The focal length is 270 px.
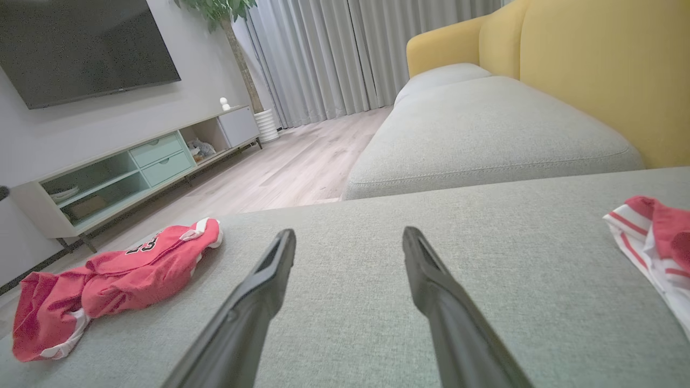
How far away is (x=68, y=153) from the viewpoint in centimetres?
169.4

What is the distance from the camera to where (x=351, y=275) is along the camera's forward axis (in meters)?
0.243

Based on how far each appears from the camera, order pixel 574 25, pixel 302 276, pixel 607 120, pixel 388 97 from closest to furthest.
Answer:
pixel 302 276, pixel 607 120, pixel 574 25, pixel 388 97

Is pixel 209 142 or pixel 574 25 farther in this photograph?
pixel 209 142

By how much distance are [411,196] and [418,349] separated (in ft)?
0.785

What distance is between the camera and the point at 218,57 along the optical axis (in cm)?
295.5

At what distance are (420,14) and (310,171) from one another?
2443mm

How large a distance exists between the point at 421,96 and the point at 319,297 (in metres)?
1.149

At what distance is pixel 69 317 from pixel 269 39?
4043mm

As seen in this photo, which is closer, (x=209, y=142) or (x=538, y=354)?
(x=538, y=354)

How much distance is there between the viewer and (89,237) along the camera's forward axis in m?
1.855

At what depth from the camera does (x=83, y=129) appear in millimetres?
1776

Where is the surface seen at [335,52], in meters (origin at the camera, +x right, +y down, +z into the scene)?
(-0.123, -2.056, 3.316)

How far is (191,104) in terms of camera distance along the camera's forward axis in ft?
8.576

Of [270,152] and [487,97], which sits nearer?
[487,97]

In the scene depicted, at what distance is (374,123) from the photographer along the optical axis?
267.8 centimetres

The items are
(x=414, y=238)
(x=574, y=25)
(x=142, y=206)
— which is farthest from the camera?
(x=142, y=206)

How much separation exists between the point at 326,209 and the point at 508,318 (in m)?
0.282

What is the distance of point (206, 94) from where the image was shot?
2.781 m

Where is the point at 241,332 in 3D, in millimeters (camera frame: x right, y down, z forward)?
(-26, 29, 65)

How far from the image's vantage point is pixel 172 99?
2415 mm

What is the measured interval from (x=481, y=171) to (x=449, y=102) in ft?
1.644

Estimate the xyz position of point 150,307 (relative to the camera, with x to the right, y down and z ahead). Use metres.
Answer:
(-0.214, 0.102, 0.286)
